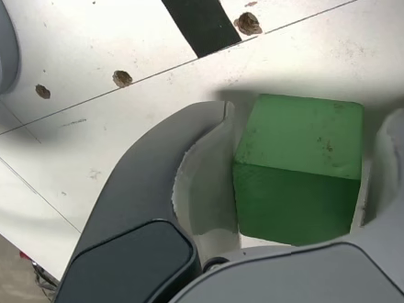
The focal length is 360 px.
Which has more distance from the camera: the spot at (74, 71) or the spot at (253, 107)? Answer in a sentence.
The spot at (74, 71) sits farther back.

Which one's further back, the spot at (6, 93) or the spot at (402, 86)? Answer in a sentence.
I'd go with the spot at (6, 93).

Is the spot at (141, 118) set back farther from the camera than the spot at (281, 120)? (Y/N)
Y.

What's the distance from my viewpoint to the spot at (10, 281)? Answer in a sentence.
I'd estimate 290.9 cm.

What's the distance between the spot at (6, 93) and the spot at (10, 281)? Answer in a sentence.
My estimate is 321.1 cm.

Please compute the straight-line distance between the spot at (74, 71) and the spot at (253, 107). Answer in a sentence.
It's about 8.8 cm.

